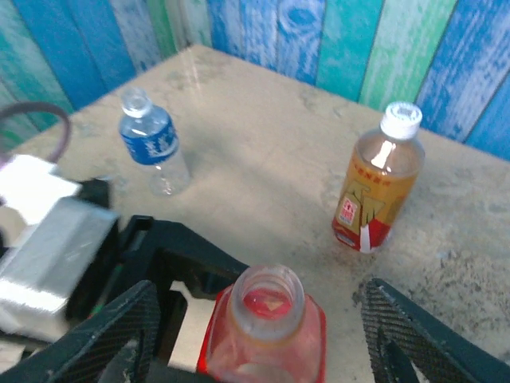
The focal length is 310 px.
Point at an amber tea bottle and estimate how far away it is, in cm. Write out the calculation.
Pixel: (375, 187)
Opposite edges: (350, 160), (410, 189)
Apparent span = √((410 - 350)² + (189 - 160)²) = 67 px
Physical span ≈ 6.1 cm
Depth = focal length × physical span / apparent span = 310 × 6.1 / 67 = 28.2 cm
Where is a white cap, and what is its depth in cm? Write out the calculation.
Pixel: (401, 118)
Opposite edges: (383, 114), (419, 126)
Apparent span = √((419 - 383)² + (126 - 114)²) = 38 px
Physical span ≈ 3.1 cm
Depth = focal length × physical span / apparent span = 310 × 3.1 / 38 = 25.3 cm
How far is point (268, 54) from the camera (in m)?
0.653
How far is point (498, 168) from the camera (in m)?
0.453
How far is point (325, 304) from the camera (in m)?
0.346
